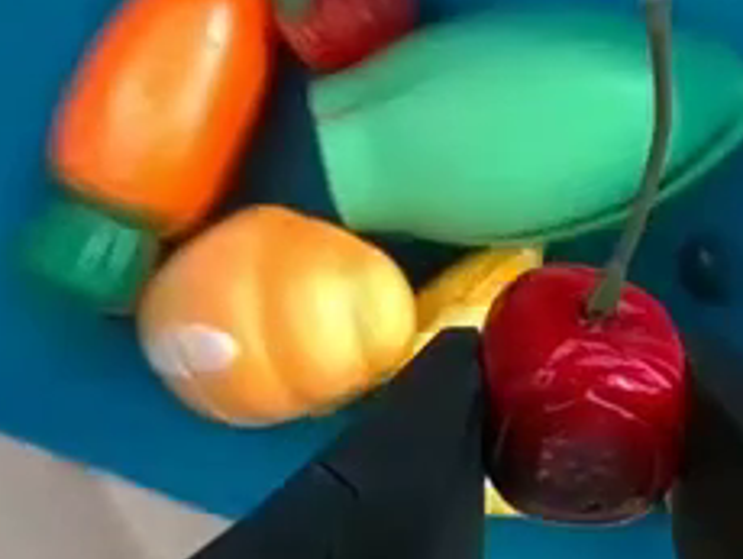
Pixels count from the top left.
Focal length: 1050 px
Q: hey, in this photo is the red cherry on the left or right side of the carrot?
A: Right
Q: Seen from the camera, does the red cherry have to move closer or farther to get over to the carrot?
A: Farther
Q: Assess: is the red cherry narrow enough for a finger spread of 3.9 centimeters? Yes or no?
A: Yes
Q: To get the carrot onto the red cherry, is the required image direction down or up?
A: Down
